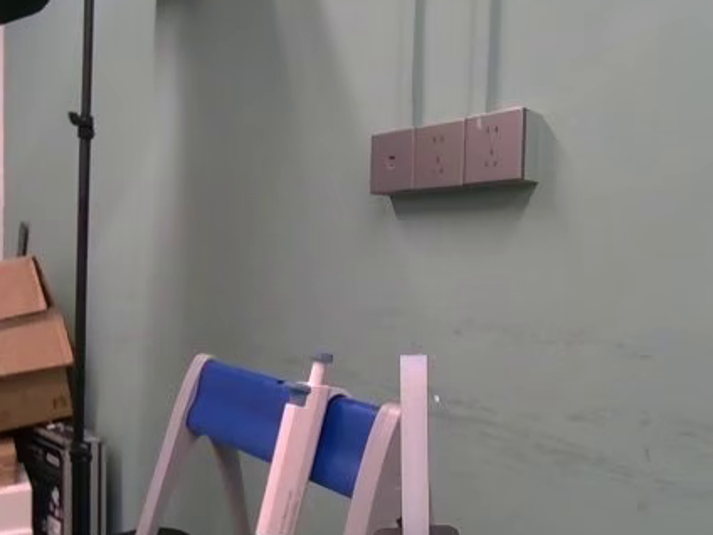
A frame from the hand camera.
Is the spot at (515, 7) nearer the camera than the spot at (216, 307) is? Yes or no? yes
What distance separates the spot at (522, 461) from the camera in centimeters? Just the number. 80.5
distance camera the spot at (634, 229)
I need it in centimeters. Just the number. 71.5
